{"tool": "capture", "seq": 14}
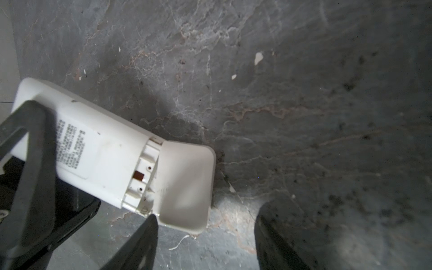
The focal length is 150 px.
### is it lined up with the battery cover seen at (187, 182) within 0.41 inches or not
No

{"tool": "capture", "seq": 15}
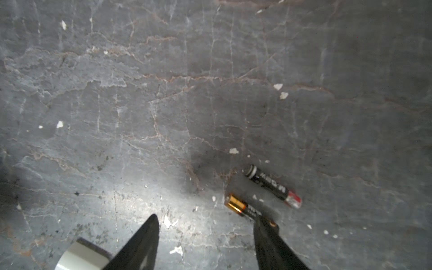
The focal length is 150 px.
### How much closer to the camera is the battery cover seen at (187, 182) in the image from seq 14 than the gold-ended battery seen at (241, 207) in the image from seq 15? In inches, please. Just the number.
0.8

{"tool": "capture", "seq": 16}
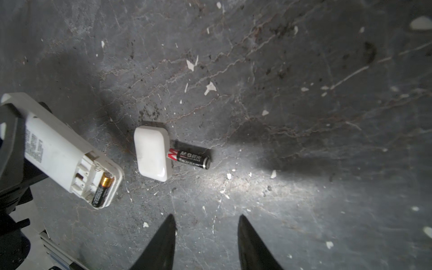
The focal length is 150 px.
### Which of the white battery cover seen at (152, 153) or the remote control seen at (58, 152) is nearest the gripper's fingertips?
white battery cover

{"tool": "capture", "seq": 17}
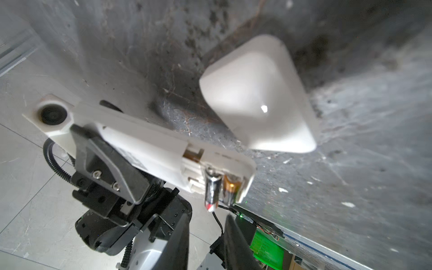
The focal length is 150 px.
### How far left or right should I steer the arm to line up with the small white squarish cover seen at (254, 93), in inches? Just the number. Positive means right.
+0.8

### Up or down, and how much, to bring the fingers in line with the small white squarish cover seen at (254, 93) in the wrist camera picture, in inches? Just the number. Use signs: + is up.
+2.9

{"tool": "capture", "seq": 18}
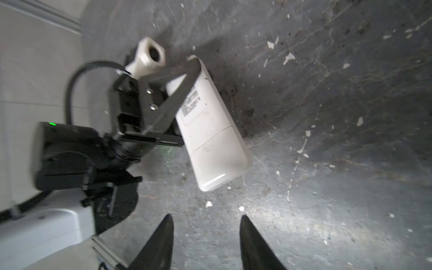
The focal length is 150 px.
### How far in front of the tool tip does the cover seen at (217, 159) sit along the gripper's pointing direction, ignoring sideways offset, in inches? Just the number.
1.9

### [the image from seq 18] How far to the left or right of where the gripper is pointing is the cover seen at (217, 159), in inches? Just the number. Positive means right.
+0.4

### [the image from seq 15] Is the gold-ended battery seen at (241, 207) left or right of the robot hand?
right

